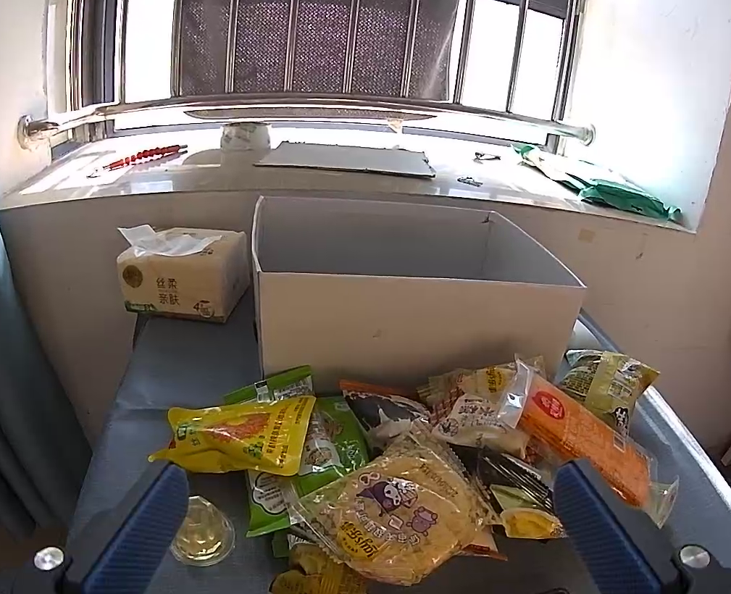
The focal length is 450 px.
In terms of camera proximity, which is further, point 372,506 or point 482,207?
point 482,207

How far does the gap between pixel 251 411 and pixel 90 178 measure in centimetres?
53.2

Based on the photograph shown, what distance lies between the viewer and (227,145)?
2.482 feet

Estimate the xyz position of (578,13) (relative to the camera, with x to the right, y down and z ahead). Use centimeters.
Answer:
(55.4, -76.9, 90.9)

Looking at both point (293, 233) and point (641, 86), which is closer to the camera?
point (293, 233)

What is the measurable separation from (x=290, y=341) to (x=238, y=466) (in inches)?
4.64

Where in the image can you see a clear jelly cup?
[202,531]

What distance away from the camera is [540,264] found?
441 mm

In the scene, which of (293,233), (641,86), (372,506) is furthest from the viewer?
(641,86)

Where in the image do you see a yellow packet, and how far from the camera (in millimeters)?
[238,433], 281 millimeters

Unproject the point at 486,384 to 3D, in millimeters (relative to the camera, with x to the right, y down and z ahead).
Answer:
(93, 66, 328)

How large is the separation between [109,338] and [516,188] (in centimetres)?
68.6

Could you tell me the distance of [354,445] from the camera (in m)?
0.314

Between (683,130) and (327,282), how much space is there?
0.792 metres

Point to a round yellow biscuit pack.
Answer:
(405,516)

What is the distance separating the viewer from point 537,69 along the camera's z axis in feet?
3.179

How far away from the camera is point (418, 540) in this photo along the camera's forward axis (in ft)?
0.683

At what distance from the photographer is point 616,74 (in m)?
0.846

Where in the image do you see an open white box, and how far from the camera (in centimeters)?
(412,310), 35.7 centimeters

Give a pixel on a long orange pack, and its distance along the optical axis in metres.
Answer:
(586,437), 0.274 metres

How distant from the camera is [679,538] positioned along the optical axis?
0.840 ft

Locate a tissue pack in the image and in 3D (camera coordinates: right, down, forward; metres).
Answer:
[184, 274], at (-0.193, -0.027, 0.448)

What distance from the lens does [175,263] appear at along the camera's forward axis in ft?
1.451
